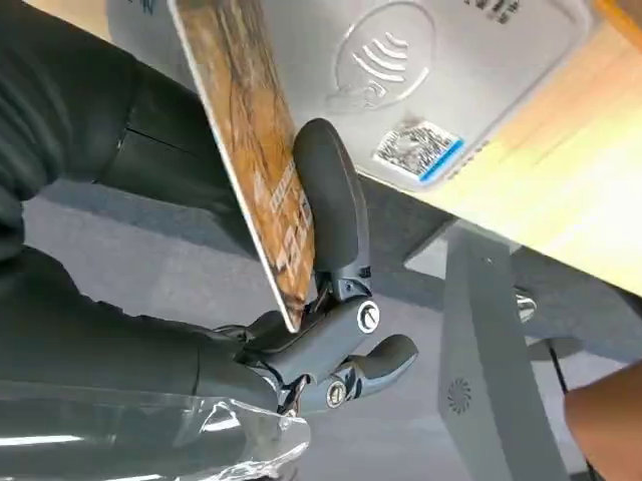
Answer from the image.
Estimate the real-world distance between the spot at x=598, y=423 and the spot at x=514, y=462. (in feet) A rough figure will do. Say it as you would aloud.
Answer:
Two feet.
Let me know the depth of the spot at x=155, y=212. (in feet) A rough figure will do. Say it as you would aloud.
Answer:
Five feet.
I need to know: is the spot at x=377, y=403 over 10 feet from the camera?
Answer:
No.
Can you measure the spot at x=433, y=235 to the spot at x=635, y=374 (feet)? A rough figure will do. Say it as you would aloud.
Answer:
Three feet.
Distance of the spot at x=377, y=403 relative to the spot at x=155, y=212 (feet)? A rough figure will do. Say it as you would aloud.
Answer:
Six feet.
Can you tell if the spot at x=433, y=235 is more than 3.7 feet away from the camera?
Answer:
Yes.
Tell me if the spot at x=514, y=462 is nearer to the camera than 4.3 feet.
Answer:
Yes.
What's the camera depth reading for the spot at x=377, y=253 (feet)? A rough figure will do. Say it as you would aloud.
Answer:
Five feet.
